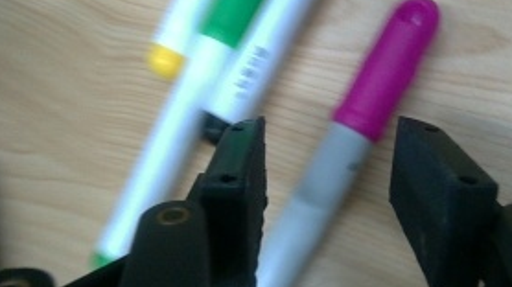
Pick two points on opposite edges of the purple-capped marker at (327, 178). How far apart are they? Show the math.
True span ≈ 1.4 cm
Opposite edges: (308, 167), (348, 190)
Apparent span = √((348 - 308)² + (190 - 167)²) = 46 px
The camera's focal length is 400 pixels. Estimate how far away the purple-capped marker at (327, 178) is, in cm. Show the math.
Distance = focal length × true span / apparent span = 400 × 1.4 / 46 = 12.2 cm
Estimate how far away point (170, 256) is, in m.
0.06
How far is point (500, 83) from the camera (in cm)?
12.4
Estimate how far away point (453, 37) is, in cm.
13.0
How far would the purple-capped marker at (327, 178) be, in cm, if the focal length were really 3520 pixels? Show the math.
Distance = focal length × true span / apparent span = 3520 × 1.4 / 46 = 107.1 cm
